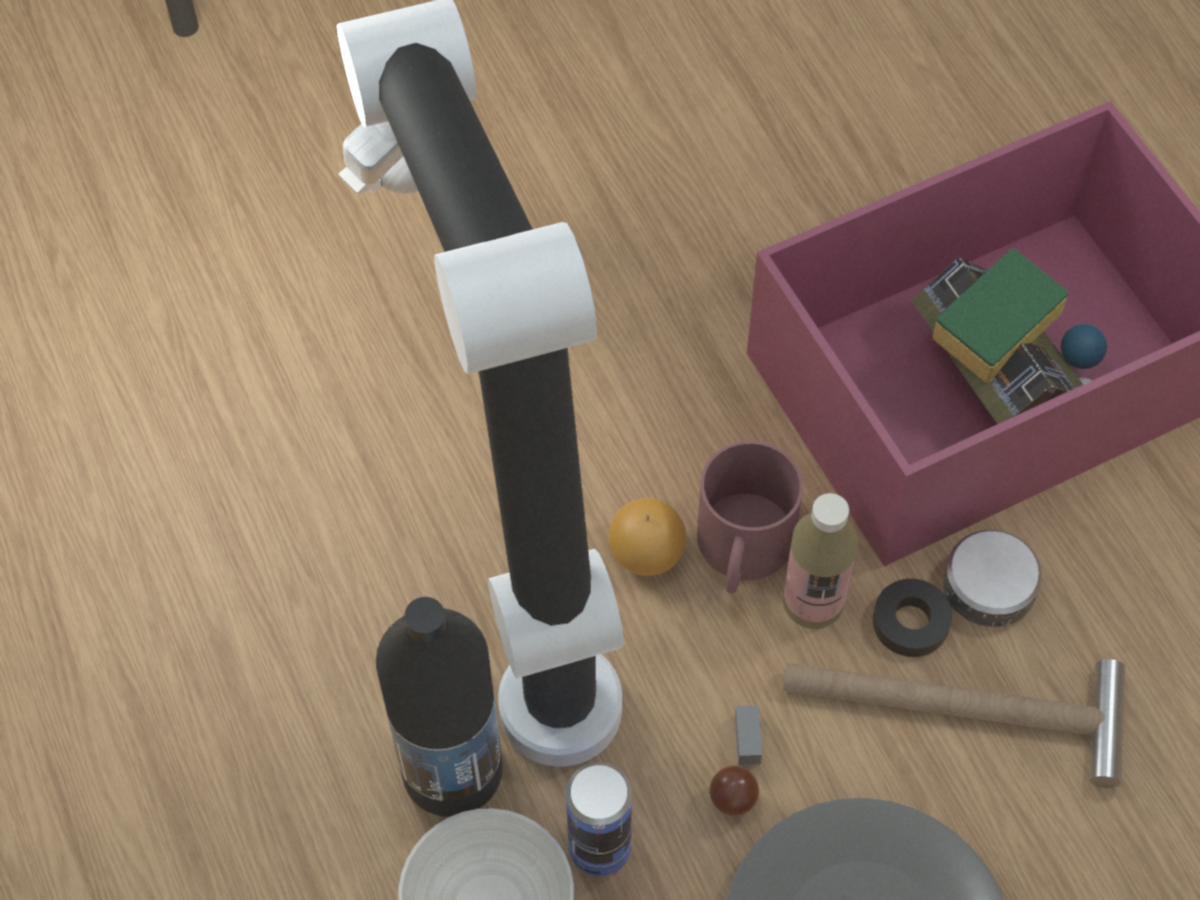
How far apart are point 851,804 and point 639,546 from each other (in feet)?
0.959

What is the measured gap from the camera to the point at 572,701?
1.778 metres

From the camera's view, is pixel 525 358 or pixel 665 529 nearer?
pixel 525 358

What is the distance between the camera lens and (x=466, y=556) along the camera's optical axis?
6.384 feet

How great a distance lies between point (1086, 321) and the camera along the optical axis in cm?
206.7

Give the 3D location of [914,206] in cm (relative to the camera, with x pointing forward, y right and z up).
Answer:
(196.0, 29.1, 22.5)

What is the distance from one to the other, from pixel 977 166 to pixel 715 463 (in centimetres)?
37.2

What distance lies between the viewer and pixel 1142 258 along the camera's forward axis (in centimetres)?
204.0

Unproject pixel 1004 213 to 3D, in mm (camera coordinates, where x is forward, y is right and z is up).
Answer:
(2056, 393, 230)

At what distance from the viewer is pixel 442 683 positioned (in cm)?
160.7

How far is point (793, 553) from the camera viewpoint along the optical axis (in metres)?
1.822

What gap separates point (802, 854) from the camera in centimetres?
179.1

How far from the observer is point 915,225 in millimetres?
1991

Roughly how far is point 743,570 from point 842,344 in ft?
0.901

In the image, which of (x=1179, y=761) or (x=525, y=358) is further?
(x=1179, y=761)

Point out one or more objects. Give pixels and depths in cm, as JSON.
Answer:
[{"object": "bottle", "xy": [441, 708], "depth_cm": 161.9}, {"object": "mug", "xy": [748, 500], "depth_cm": 196.9}]

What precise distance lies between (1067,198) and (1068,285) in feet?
0.284

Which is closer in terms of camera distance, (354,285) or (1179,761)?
(1179,761)
